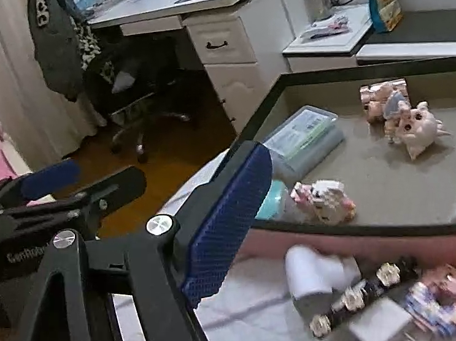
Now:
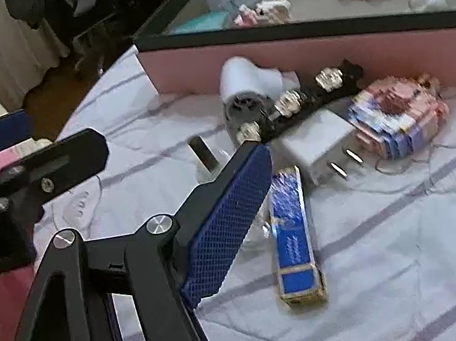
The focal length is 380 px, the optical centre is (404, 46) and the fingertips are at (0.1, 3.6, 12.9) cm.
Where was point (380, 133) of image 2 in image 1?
[435, 325]
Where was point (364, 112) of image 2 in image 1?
[420, 304]
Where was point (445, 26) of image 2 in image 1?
out of view
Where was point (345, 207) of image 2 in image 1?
out of view
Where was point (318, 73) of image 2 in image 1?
[378, 268]
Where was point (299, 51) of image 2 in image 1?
[359, 245]
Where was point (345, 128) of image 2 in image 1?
[404, 317]
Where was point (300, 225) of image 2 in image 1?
out of view
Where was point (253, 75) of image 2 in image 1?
[317, 267]
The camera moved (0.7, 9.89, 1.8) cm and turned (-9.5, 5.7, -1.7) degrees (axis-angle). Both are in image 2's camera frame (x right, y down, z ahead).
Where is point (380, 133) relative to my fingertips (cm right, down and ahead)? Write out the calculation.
Match in image 1: (435, 325)
Lens distortion: too large to triangulate
Depth by eye ≈ 21.0 cm
Right of the camera ≈ -1.4 cm
Down from the camera ≈ 5.0 cm
Offset = (right, down, depth) - fingertips = (-1.4, 5.0, 21.0) - (0.1, 3.6, 12.9) = (-1.5, 1.4, 8.1) cm
Would the fingertips close on that exact spot? no
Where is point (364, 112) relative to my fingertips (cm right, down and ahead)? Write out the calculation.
Match in image 1: (420, 304)
Lens distortion: too large to triangulate
Depth by eye ≈ 22.2 cm
Right of the camera = (x - centre x) * depth / focal length = (364 - 404) * 22.2 / 380 = -2.3 cm
Down from the camera = (y - centre y) * depth / focal length = (112 - 46) * 22.2 / 380 = 3.9 cm
Offset = (right, down, depth) - fingertips = (-2.3, 3.9, 22.2) - (0.1, 3.6, 12.9) = (-2.4, 0.3, 9.3) cm
Would the fingertips close on that exact spot? no
